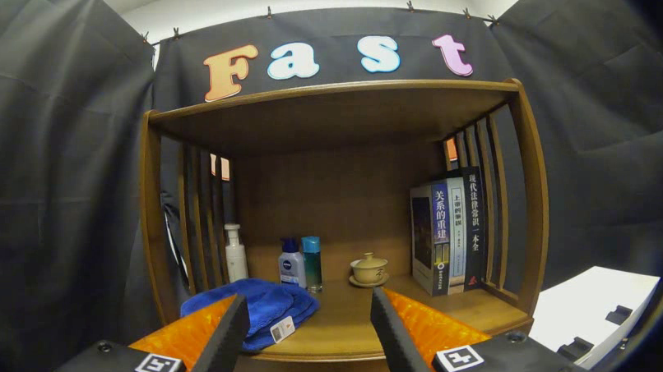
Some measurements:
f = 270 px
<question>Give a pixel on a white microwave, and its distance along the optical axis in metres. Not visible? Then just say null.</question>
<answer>null</answer>
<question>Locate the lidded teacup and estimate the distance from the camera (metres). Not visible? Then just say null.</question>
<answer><368, 269>, 0.566 metres</answer>
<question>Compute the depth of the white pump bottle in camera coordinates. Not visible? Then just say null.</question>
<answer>0.564 metres</answer>
